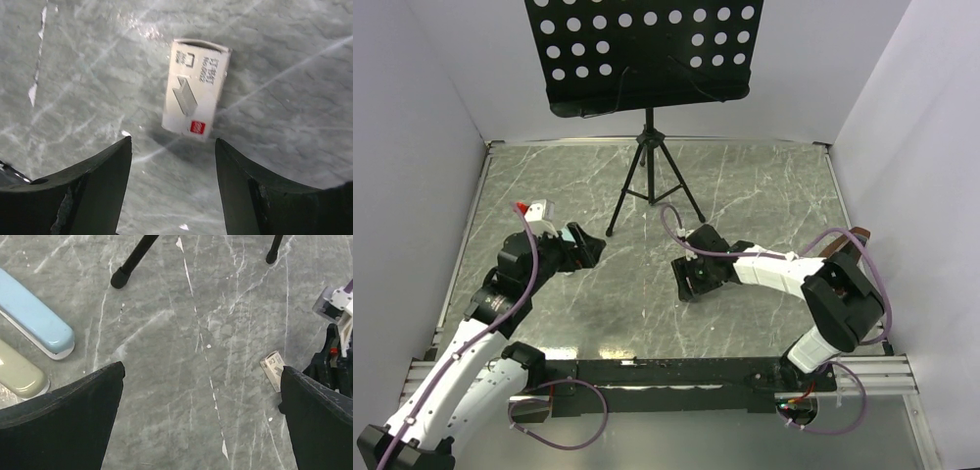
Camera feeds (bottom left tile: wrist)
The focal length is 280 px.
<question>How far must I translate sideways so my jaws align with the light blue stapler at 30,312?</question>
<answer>Looks like 16.7 centimetres left.</answer>
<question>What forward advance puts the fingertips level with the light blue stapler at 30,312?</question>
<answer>Around 9.9 centimetres forward.</answer>
